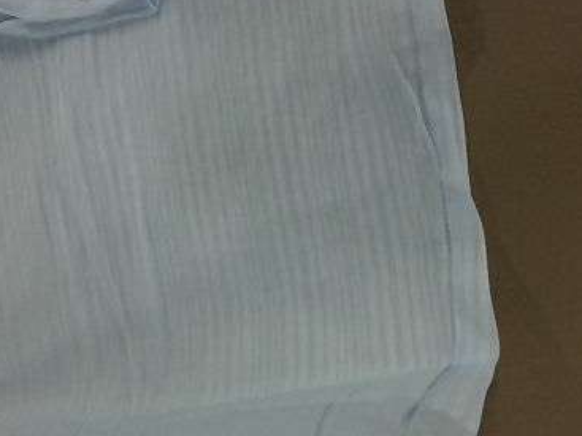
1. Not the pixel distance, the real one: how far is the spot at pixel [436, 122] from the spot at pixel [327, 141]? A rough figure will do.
Roughly 4 cm.
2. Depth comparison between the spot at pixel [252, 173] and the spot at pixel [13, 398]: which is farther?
The spot at pixel [13, 398].
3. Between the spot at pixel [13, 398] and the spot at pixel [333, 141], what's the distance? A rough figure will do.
Roughly 17 cm.
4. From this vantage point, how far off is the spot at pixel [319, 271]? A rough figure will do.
Roughly 28 cm.
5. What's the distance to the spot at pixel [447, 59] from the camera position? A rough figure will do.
Roughly 25 cm.
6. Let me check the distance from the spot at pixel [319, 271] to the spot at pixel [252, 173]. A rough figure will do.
Roughly 5 cm.
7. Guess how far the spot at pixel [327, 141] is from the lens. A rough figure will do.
Roughly 27 cm.
